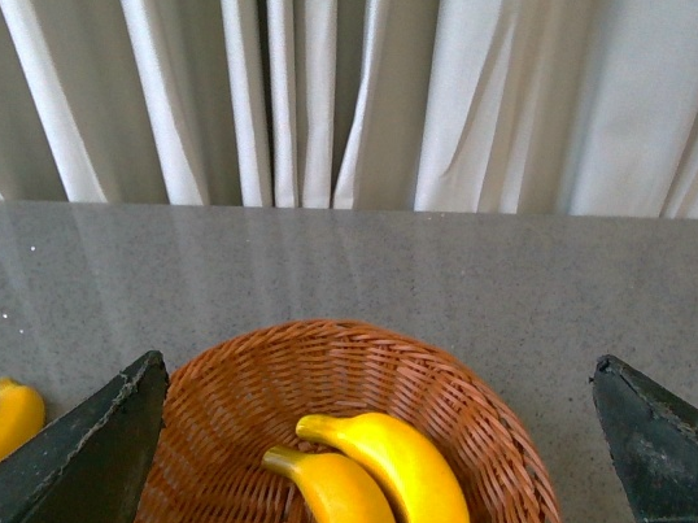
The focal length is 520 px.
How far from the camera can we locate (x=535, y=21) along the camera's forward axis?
1.598 ft

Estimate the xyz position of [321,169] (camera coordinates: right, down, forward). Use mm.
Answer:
(-32, -106, 591)

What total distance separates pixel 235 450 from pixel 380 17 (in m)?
0.40

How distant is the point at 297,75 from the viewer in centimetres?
52.8

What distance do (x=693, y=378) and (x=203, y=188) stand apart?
53.4 cm

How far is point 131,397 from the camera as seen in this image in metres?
0.08

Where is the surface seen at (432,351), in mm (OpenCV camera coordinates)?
(54, 58, 336)

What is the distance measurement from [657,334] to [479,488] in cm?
25.3

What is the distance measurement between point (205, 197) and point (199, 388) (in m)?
0.36

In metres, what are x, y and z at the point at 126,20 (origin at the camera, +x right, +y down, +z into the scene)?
(-0.229, -0.249, 0.519)

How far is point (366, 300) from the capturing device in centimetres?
48.6

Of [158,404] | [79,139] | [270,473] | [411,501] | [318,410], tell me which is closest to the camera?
[158,404]

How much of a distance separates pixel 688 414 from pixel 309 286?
0.43m

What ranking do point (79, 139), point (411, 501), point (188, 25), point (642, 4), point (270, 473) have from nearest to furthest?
point (411, 501) → point (270, 473) → point (642, 4) → point (188, 25) → point (79, 139)

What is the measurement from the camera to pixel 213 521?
29.9 cm

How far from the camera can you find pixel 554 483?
1.082 ft

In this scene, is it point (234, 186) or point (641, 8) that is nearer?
point (641, 8)

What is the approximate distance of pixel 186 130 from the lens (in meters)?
0.58

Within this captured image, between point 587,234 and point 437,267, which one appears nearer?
point 437,267

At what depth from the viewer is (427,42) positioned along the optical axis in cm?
52.1

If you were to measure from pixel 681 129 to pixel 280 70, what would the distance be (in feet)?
1.35

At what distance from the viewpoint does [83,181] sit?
622 millimetres
